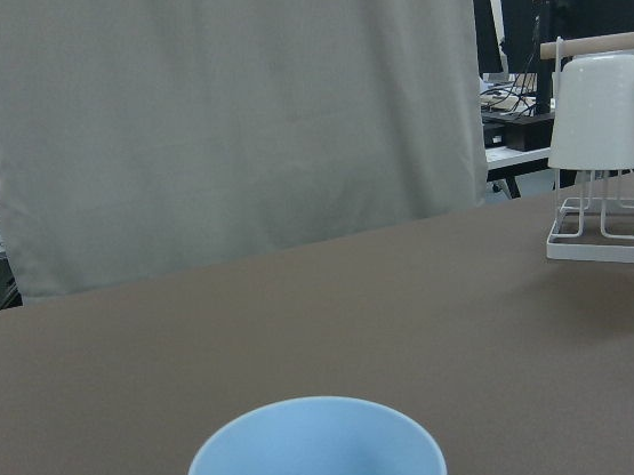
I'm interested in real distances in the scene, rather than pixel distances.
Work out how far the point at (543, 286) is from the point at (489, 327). 76 mm
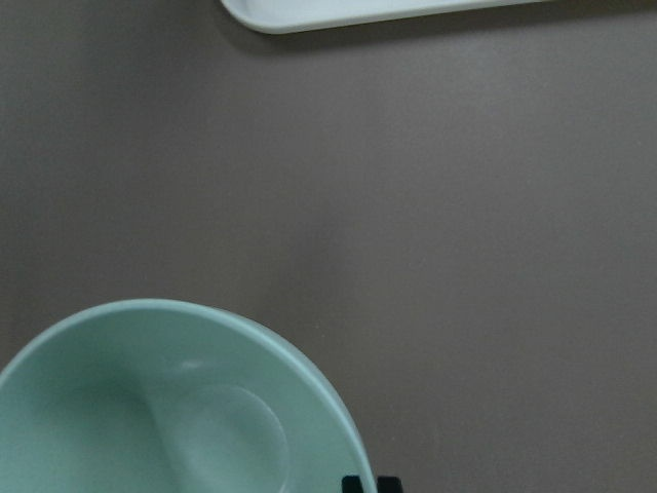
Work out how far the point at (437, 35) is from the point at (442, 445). 217 mm
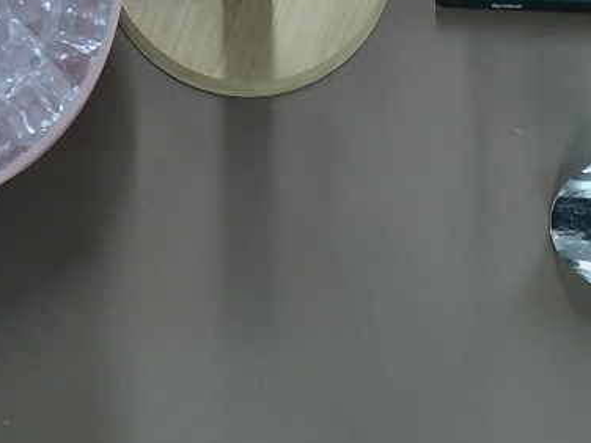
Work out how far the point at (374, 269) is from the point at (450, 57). 118 mm
